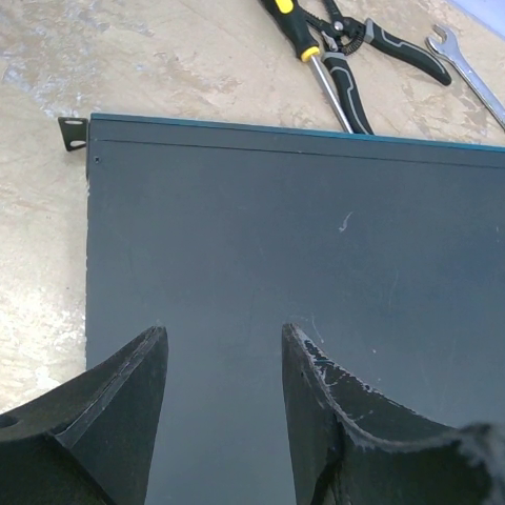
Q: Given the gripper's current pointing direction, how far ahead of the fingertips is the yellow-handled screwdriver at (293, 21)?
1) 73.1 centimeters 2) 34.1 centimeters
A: 2)
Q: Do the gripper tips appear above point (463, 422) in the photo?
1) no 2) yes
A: 2)
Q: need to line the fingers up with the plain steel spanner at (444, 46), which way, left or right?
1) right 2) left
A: 1)
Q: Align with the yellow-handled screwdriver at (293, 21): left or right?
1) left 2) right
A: 2)
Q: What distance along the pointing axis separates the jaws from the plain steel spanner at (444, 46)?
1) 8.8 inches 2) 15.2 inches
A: 2)
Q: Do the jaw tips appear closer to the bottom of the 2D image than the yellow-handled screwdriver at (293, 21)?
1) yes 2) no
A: 1)
